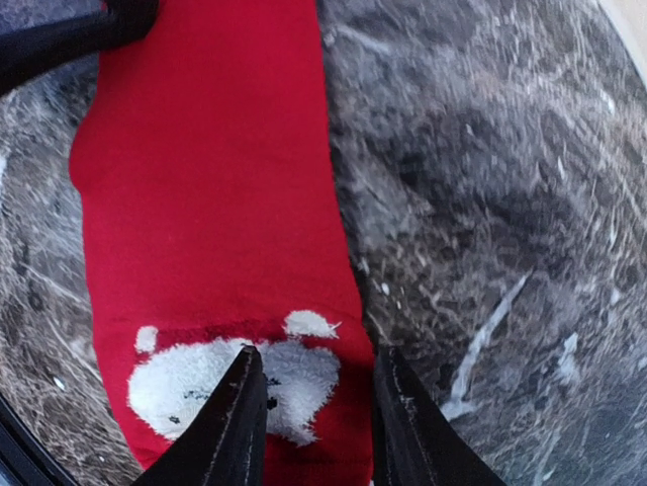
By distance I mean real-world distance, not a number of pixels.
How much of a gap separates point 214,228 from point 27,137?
98 mm

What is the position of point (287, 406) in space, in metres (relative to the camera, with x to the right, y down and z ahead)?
(-0.007, 0.045, 0.089)

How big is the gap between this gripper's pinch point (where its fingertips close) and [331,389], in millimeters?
13

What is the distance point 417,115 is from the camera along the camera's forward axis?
0.093 meters

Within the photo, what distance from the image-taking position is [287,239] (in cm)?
9.0

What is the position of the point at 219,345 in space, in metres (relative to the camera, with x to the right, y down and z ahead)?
(-0.026, 0.028, 0.090)

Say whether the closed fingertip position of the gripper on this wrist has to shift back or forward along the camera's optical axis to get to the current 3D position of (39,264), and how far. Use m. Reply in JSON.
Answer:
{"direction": "forward", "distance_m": 0.021}

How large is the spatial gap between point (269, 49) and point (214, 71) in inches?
0.67

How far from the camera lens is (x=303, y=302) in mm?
89

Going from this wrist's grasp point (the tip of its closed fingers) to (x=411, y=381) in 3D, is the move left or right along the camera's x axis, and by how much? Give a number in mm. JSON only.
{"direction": "right", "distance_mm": 18}

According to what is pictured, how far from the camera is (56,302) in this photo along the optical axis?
101mm

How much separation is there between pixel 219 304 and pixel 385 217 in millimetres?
51

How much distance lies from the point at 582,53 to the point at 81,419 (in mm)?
236

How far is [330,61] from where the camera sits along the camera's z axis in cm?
9.5

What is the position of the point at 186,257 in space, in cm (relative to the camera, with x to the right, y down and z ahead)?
(-3.5, 0.4, 9.1)

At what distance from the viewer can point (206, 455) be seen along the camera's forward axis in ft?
0.144

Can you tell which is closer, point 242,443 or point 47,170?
point 242,443

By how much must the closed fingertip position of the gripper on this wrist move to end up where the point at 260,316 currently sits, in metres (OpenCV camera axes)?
(-0.015, -0.011, 0.010)

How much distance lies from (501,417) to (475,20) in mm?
132

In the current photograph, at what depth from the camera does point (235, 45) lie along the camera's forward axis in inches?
3.49

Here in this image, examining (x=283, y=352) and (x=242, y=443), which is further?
(x=283, y=352)

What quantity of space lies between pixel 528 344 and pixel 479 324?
20 mm

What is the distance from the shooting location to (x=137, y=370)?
9.1cm

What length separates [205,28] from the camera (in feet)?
0.293

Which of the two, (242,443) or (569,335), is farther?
(569,335)
